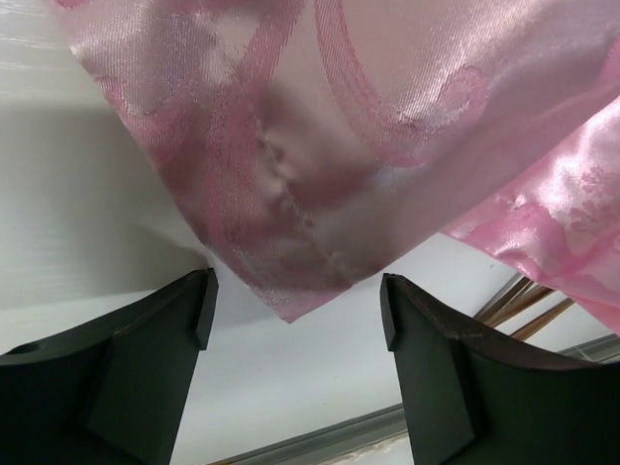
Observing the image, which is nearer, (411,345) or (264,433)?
(411,345)

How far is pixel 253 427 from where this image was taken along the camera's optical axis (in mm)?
233

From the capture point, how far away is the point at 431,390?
0.309 ft

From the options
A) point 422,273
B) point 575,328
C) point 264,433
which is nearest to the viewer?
point 422,273

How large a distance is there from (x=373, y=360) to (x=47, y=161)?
8.12 inches

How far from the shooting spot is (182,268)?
0.461 ft

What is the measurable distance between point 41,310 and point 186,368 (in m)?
0.053

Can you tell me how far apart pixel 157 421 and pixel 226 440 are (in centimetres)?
14.5

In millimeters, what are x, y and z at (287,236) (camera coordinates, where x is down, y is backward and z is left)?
(2, -129, 7)

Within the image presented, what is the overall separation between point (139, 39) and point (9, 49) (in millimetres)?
26

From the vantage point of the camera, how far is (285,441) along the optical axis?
262 mm

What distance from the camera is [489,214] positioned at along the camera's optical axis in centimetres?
17.2

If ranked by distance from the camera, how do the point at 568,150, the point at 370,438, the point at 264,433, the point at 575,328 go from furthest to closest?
the point at 575,328 → the point at 370,438 → the point at 264,433 → the point at 568,150

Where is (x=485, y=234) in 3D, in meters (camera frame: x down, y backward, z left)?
(0.001, -0.178, -0.081)

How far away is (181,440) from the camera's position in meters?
0.211

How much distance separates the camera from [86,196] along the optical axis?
10.3cm

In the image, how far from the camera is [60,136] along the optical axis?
92 millimetres

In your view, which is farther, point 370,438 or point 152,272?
point 370,438

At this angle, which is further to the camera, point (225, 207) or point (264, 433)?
point (264, 433)

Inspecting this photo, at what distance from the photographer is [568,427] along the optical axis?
48 mm

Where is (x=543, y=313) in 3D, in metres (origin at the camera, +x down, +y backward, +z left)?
(0.065, -0.307, -0.187)

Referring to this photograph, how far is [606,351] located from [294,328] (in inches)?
17.44
